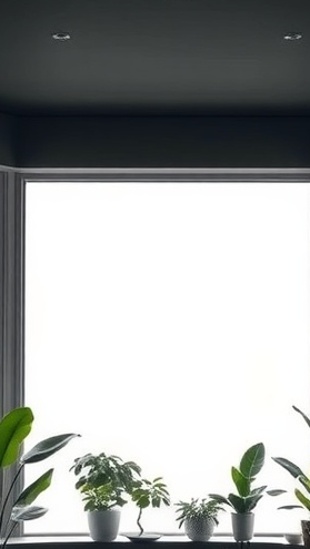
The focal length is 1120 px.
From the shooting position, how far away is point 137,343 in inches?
287

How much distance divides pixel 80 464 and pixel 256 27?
2878mm

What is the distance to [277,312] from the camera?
726cm

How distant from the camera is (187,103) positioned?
6998mm

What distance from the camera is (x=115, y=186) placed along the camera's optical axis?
24.3 feet

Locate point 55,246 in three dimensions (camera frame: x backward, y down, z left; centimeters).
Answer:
(-733, -18, 65)

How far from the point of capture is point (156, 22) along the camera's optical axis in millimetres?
5435

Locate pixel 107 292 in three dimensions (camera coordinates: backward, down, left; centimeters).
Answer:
(-730, 12, 31)

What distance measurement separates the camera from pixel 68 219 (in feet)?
24.2

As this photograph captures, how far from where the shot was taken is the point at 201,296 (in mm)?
7309

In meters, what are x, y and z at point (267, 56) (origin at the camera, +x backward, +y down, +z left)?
(-5.97, -1.15, -0.59)

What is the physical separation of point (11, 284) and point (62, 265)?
354mm

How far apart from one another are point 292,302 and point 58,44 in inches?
95.5

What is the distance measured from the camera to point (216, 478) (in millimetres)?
7128

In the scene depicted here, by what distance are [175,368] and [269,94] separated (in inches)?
72.5

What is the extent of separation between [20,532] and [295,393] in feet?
6.50

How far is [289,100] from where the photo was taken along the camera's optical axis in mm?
6897

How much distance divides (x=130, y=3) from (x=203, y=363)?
2792mm
